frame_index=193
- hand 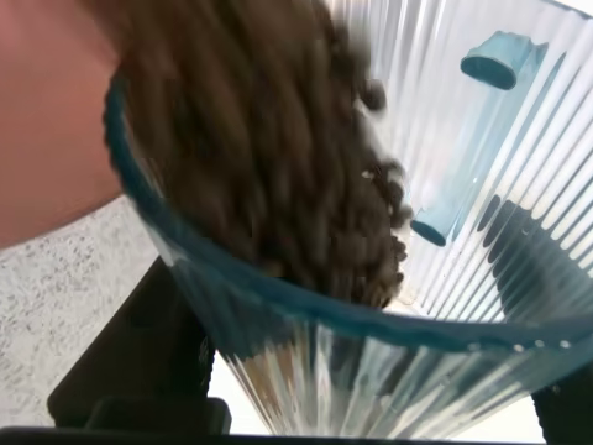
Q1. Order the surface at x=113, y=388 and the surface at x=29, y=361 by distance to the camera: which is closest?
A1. surface at x=113, y=388

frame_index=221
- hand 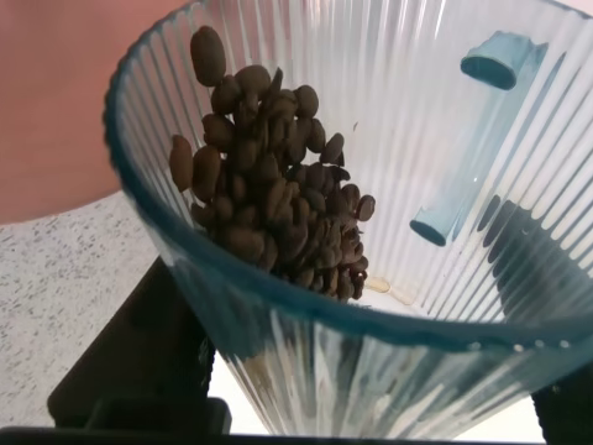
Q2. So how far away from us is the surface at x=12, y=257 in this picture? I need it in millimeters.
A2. 187

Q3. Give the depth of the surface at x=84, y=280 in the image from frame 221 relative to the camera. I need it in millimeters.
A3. 252

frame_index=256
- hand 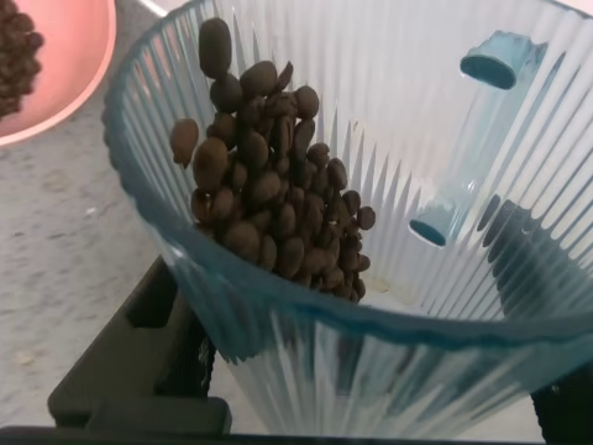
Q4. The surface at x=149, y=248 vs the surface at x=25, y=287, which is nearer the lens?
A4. surface at x=25, y=287

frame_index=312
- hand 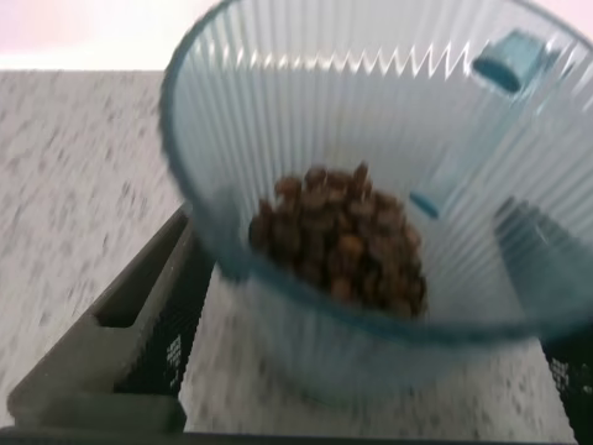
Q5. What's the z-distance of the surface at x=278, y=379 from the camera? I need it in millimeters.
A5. 141

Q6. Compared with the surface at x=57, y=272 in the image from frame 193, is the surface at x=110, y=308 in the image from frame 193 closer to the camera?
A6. no

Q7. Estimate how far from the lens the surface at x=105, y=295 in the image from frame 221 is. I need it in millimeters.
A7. 284

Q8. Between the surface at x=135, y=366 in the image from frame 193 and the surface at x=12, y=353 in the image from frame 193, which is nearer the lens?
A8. surface at x=135, y=366 in the image from frame 193

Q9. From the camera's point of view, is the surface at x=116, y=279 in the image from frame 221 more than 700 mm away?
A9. no

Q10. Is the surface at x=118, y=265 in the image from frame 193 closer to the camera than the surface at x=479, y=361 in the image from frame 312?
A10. no

